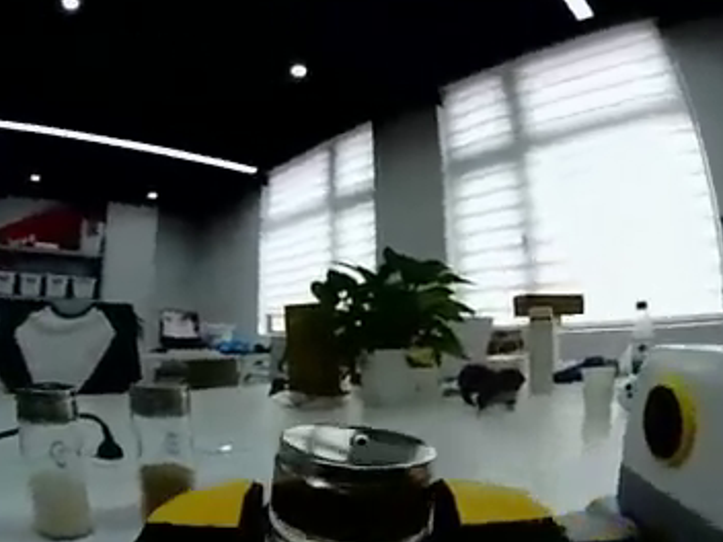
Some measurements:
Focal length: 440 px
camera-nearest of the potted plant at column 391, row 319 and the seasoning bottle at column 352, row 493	seasoning bottle
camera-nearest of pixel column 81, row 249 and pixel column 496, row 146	pixel column 496, row 146
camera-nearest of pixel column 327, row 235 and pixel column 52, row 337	pixel column 52, row 337
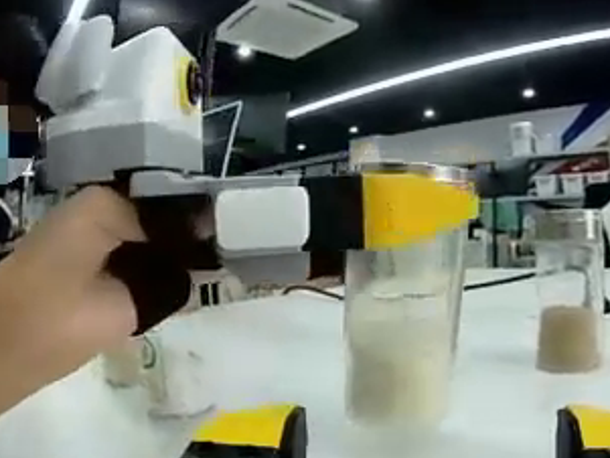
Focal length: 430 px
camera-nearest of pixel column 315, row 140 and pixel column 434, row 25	pixel column 434, row 25
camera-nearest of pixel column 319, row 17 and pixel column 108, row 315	pixel column 108, row 315
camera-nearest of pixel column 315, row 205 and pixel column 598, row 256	pixel column 315, row 205
